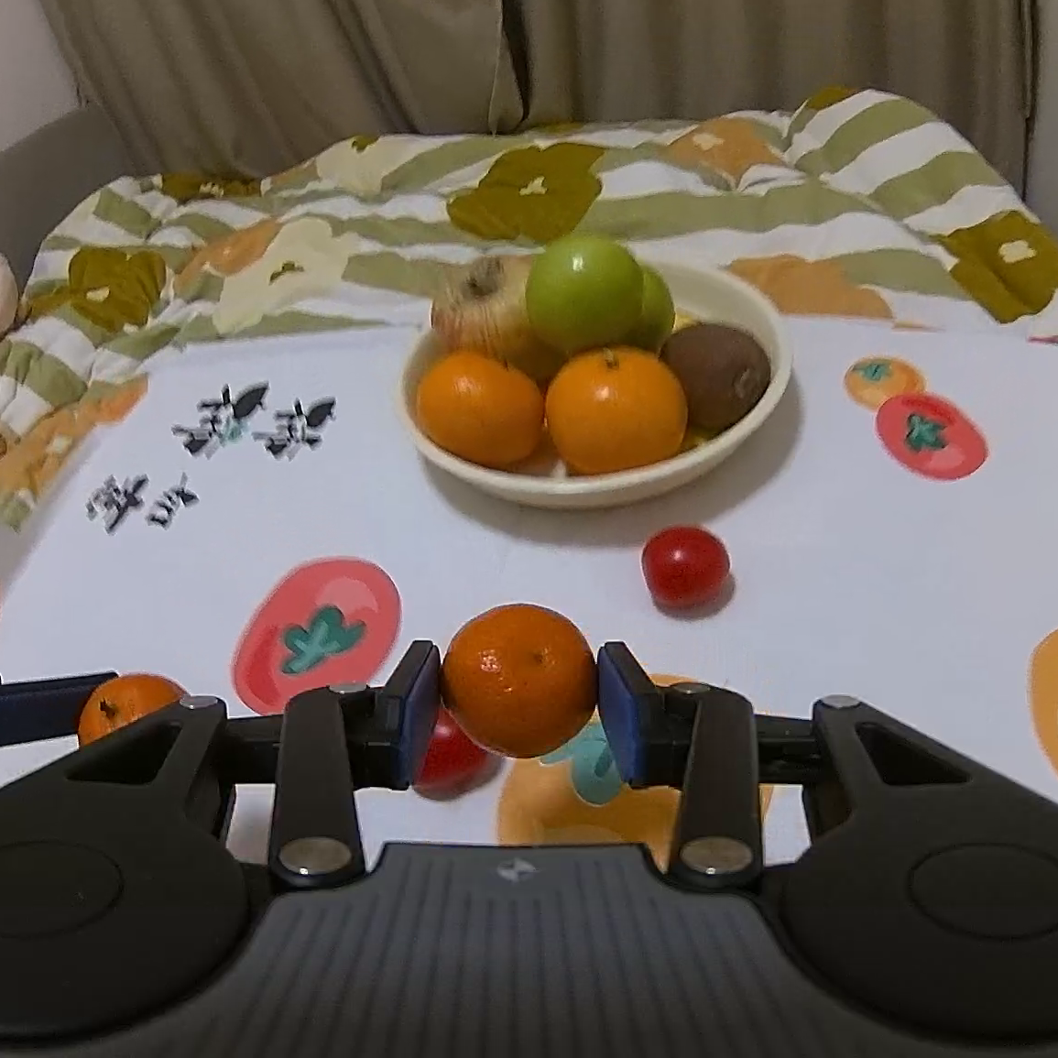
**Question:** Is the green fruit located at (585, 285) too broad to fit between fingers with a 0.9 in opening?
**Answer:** yes

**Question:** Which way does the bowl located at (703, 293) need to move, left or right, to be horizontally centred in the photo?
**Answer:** left

